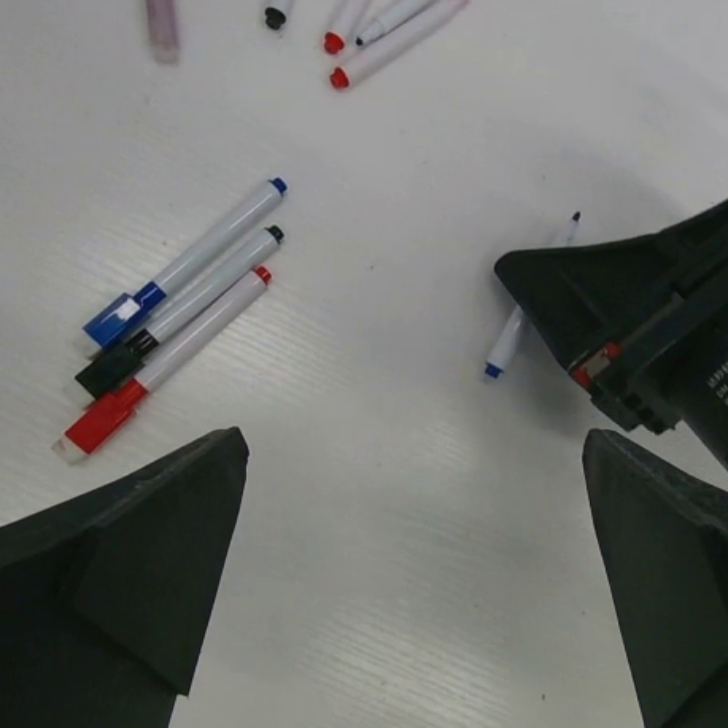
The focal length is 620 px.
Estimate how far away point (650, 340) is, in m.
0.225
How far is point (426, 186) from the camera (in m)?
0.300
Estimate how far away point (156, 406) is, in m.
0.262
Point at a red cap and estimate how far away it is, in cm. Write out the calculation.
Position in the image: (107, 415)
Endpoints: (77, 445), (139, 383)
Size in pixels = √((139 - 77)² + (445 - 383)²) = 88 px
Actual size ≈ 3.3 cm
Depth = focal length · actual size / size in pixels = 620 · 3.3 / 88 = 23.2 cm
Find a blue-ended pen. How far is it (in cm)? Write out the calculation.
Position in the image: (127, 310)
Endpoints: (80, 350), (283, 183)
Size in pixels = √((283 - 80)² + (350 - 183)²) = 263 px
Actual size ≈ 11.1 cm
Depth = focal length · actual size / size in pixels = 620 · 11.1 / 263 = 26.2 cm
